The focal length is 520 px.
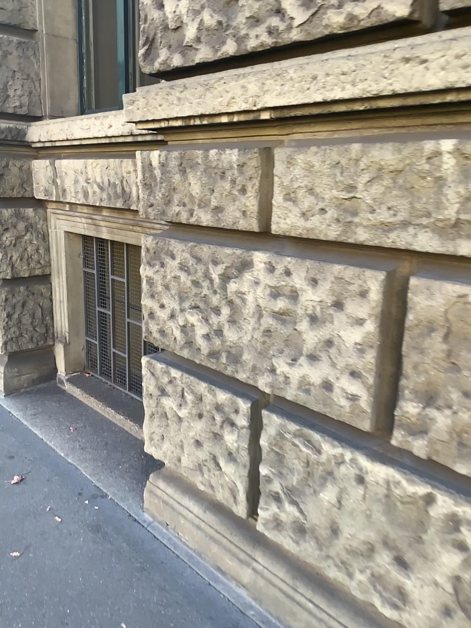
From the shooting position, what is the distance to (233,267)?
1.70m

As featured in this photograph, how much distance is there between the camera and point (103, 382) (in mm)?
3523

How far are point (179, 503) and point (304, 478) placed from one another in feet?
2.55

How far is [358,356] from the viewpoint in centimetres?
140

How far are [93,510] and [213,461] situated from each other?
0.74 m

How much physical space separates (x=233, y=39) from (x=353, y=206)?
662 millimetres

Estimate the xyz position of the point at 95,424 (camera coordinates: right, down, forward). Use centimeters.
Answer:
(-83, 70, 310)

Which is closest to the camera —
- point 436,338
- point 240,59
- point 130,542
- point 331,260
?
point 436,338

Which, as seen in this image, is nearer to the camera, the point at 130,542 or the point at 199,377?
the point at 199,377

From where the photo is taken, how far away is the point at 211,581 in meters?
1.95

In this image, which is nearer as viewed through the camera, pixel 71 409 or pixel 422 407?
pixel 422 407

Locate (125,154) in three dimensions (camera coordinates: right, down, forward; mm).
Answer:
(-553, -771, 2633)

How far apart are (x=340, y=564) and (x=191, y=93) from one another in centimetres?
154

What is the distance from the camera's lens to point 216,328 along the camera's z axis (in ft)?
5.94

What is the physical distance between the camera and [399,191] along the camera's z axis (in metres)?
1.24

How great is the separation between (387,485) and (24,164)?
292 cm

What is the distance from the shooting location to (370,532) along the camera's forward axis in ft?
4.77

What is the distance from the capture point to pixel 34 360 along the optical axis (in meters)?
3.62

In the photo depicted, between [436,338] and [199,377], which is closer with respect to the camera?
[436,338]

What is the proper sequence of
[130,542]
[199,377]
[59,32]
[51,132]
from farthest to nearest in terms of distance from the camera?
[59,32] > [51,132] > [130,542] > [199,377]

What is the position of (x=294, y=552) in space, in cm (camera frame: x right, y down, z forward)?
(20, 80, 171)

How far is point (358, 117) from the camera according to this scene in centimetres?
136

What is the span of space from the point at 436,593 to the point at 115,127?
235cm
